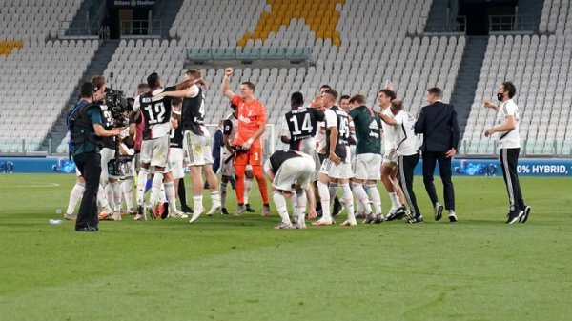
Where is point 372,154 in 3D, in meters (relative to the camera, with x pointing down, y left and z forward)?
(-0.09, -1.32, 18.97)

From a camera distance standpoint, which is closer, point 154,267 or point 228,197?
point 154,267

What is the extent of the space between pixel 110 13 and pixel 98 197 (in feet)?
125

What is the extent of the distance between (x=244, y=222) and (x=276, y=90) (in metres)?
30.3

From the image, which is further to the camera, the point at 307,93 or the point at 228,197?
the point at 307,93

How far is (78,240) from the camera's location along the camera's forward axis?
1486cm

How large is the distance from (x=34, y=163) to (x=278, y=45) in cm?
1182

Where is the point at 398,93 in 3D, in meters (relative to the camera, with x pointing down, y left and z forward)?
(-2.52, -4.23, 46.75)

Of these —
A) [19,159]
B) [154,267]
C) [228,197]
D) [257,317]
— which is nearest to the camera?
[257,317]

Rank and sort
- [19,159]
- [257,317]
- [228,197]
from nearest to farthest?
[257,317] → [228,197] → [19,159]

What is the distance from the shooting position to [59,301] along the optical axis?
9.65 meters

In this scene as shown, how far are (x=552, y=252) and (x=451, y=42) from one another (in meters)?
36.5

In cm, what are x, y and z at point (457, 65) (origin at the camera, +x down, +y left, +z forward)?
(-370, -664, 4797)

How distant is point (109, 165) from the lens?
19453mm

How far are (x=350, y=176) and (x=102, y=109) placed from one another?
147 inches

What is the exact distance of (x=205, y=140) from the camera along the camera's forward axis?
18.8m

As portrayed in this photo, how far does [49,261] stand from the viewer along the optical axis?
12.5 metres

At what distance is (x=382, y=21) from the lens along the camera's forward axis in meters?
50.9

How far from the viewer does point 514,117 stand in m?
18.4

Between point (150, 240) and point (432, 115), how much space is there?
19.1ft

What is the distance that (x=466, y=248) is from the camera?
552 inches

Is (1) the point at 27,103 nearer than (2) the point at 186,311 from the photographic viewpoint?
No

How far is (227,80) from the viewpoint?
18.6 metres
